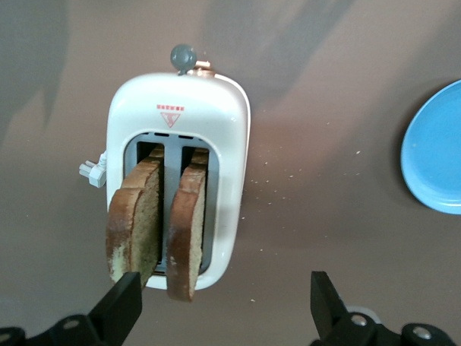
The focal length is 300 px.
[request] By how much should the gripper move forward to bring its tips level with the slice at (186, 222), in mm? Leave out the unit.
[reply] 57
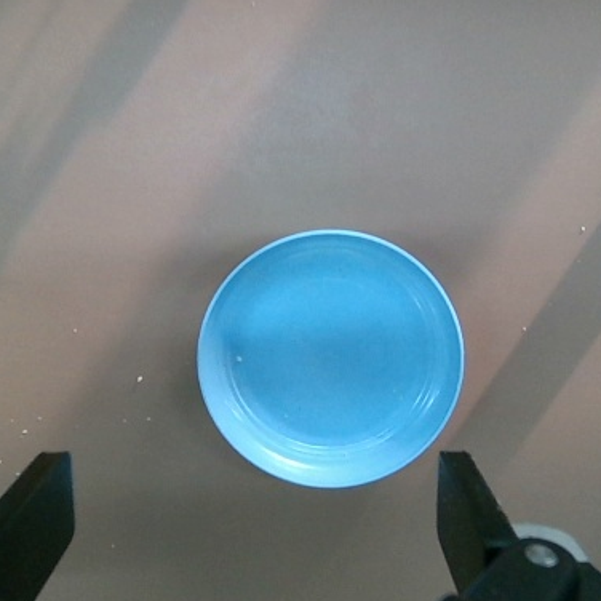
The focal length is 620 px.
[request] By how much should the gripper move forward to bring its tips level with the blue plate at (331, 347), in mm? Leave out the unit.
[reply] 315
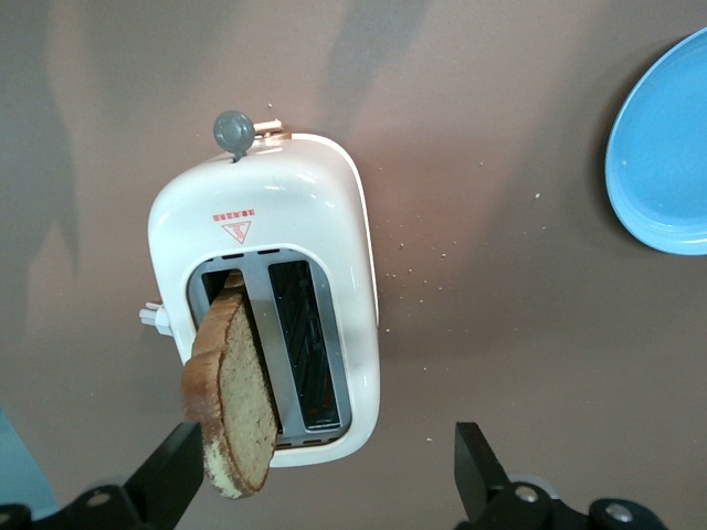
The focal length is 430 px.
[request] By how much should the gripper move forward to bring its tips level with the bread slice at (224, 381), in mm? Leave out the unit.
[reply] 58
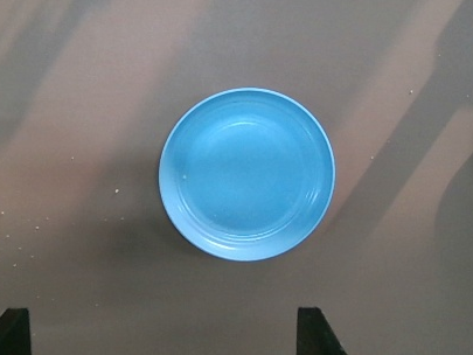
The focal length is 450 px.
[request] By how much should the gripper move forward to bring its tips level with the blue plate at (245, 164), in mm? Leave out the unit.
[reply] 366
